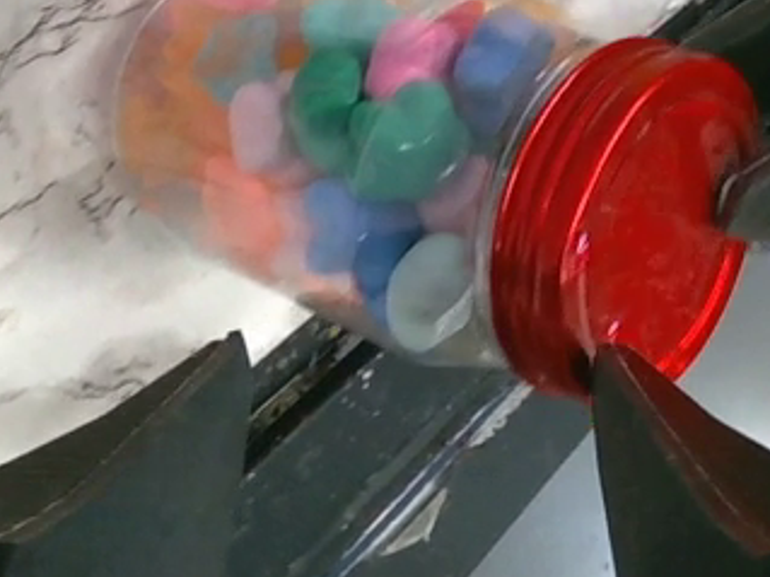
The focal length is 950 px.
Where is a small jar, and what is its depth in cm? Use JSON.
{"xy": [483, 184], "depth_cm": 14.6}
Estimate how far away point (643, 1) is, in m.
0.373
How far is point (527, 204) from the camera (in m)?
0.142
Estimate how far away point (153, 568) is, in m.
0.101
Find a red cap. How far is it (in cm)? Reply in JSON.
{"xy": [611, 254], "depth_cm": 15.0}
